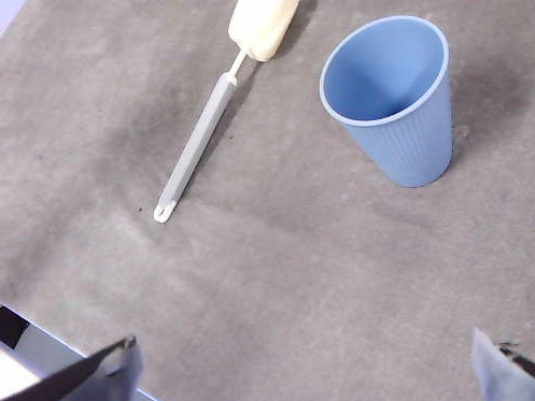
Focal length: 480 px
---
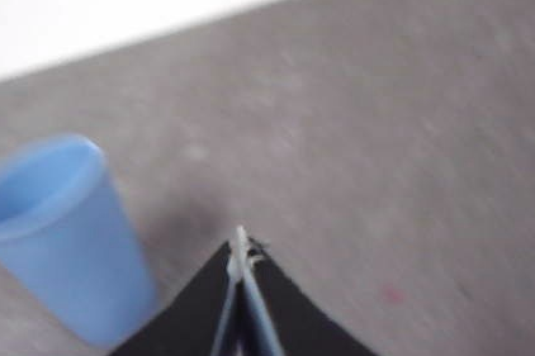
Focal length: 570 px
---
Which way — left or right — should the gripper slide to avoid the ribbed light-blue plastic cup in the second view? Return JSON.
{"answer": "right"}
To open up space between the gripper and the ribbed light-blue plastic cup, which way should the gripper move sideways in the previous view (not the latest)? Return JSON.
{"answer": "left"}
